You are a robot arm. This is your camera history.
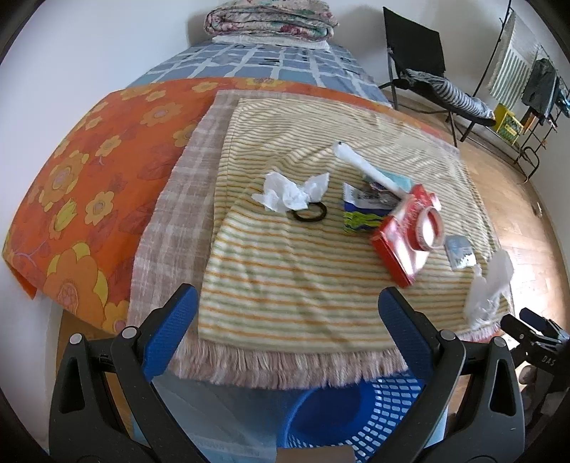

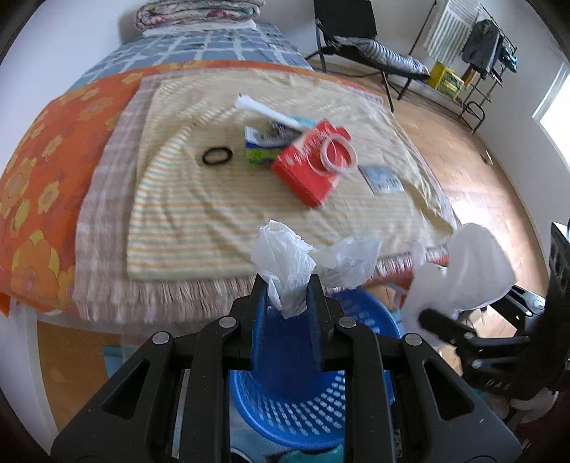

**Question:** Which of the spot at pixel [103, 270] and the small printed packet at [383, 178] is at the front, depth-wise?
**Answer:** the spot at pixel [103, 270]

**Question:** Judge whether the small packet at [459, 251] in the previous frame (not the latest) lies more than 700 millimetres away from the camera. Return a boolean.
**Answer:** false

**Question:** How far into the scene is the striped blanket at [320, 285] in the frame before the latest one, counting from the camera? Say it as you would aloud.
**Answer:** two hundred twenty-seven millimetres

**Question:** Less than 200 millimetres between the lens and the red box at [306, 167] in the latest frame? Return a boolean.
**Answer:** false

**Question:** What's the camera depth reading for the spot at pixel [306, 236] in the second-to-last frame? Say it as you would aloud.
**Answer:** two hundred fifty-four millimetres

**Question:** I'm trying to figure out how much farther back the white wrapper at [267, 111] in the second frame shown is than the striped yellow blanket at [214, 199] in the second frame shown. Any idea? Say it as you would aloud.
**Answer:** forty-three millimetres

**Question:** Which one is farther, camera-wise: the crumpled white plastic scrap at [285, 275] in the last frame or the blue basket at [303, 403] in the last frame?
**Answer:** the blue basket

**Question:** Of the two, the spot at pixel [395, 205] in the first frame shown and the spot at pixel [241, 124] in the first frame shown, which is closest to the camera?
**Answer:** the spot at pixel [395, 205] in the first frame shown

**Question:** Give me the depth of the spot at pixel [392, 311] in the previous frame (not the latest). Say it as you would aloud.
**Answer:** ninety-one millimetres

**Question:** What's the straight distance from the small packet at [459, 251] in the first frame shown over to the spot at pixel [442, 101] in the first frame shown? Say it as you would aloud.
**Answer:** eight hundred eighty-one millimetres

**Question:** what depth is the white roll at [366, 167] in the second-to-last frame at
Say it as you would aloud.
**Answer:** two hundred seventy-two millimetres

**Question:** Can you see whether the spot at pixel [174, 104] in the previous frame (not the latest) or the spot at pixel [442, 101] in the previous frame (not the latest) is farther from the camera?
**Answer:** the spot at pixel [442, 101] in the previous frame (not the latest)

